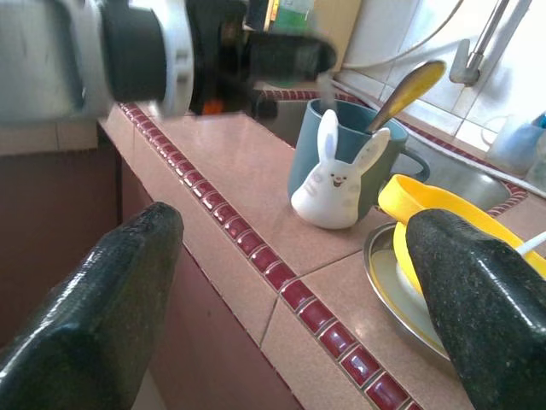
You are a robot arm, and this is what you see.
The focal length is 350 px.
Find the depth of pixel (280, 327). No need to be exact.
9 inches

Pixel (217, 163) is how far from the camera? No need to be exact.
14 inches

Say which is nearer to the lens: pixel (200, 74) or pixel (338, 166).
pixel (200, 74)

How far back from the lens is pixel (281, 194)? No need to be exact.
13 inches

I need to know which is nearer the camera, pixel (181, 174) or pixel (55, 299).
pixel (55, 299)

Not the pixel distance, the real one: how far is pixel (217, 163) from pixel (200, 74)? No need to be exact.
8 inches

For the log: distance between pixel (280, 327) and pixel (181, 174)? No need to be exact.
7 inches

